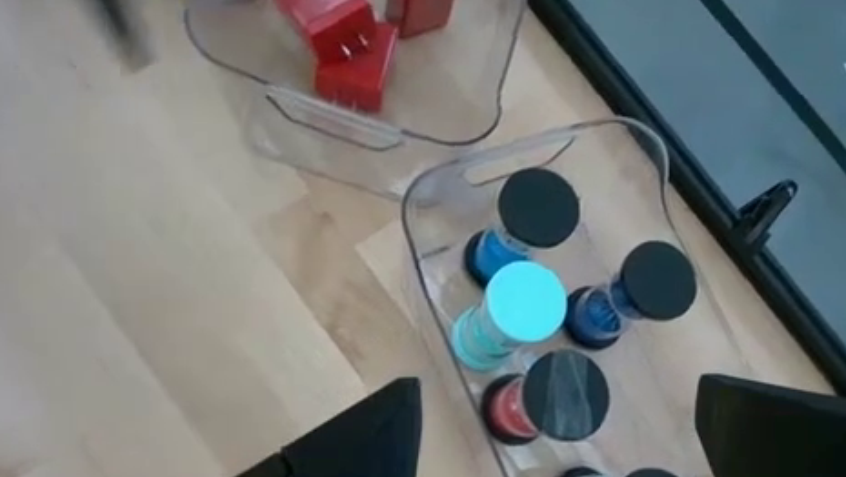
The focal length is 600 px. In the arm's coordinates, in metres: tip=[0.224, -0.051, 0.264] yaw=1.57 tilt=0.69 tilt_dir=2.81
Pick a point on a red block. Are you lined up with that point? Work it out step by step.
Red block: pixel (423, 20)
Spot straight below the gripper: (412, 457)
Error right in the image ≈ -0.009 m
Error up in the image ≈ 0.309 m
Image right, in the arm's axes = (cos(yaw), sin(yaw)) = (cos(1.57), sin(1.57)) = (0.001, 1.000)
Image up, in the arm's axes = (-sin(yaw), cos(yaw)) = (-1.000, 0.001)
Move = error right * image right + error up * image up = -0.009 * (0.001, 1.000) + 0.309 * (-1.000, 0.001) = (-0.309, -0.009) m
Goal = tip + move = (0.224, -0.051) + (-0.309, -0.009) = (-0.085, -0.060) m
Distance to move = sqrt((-0.309)^2 + (-0.009)^2) = 0.309 m
Lined up (within 0.02 m)? 0.309 >= 0.02, so no
